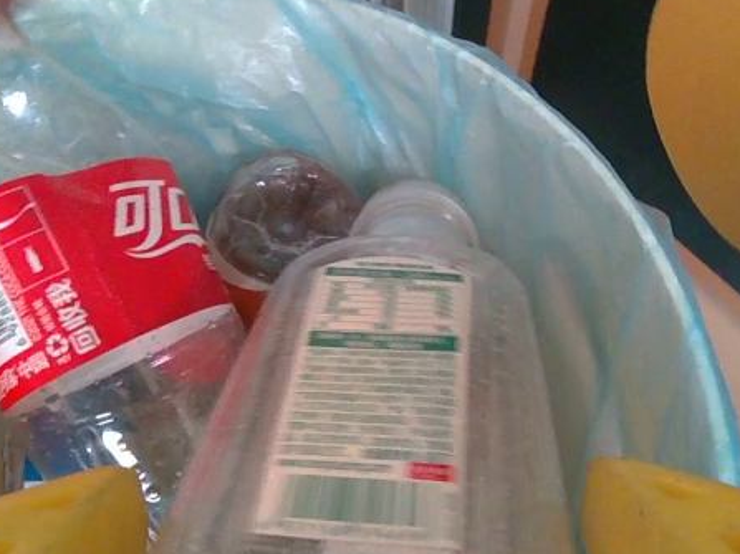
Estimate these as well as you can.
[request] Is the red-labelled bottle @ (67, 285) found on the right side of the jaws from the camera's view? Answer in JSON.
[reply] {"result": false}
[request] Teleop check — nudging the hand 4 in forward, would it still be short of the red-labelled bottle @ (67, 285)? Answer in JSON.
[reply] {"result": false}
